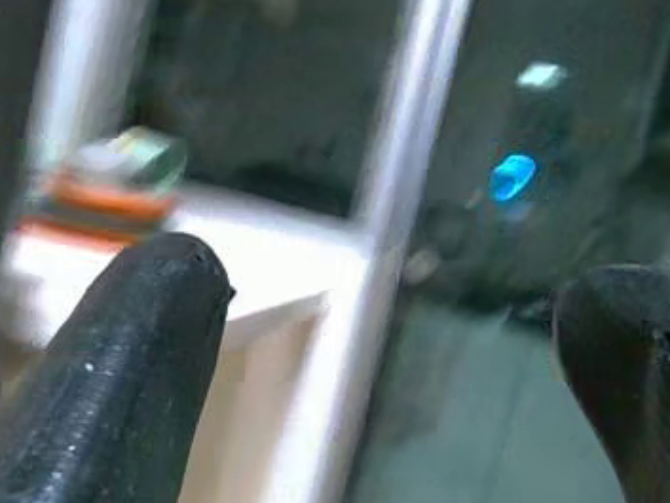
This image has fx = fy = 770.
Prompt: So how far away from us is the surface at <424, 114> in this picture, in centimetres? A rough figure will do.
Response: roughly 110cm

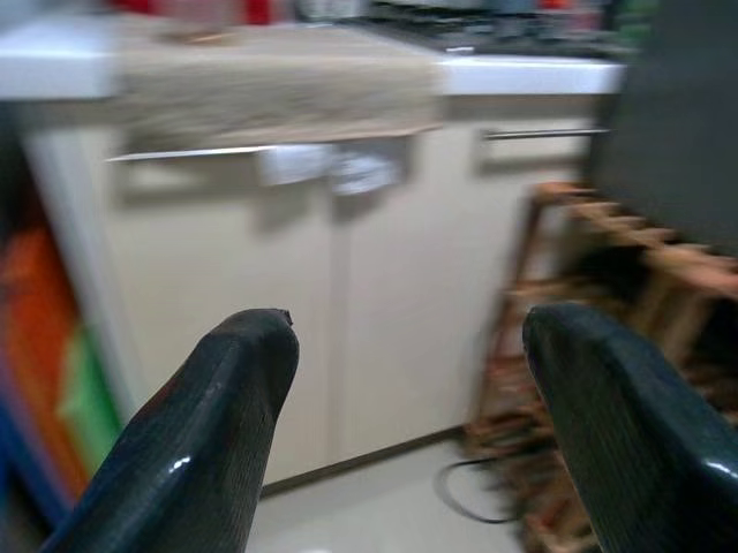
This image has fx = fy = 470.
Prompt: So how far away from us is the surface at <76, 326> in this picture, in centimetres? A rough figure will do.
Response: roughly 58cm

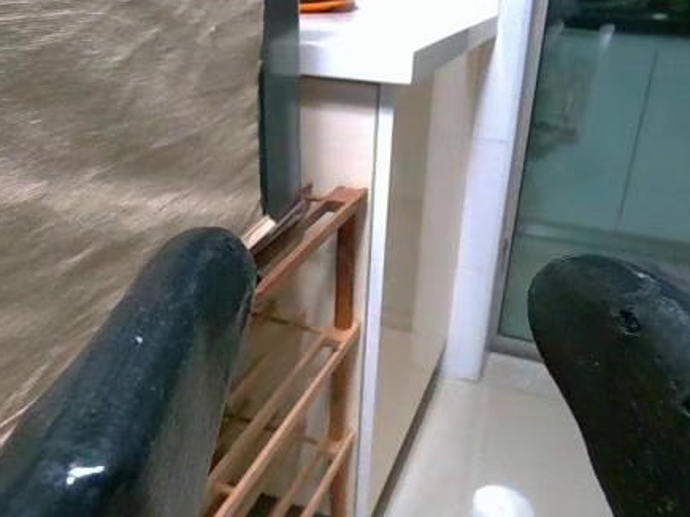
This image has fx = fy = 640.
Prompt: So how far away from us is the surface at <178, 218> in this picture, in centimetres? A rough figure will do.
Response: roughly 43cm

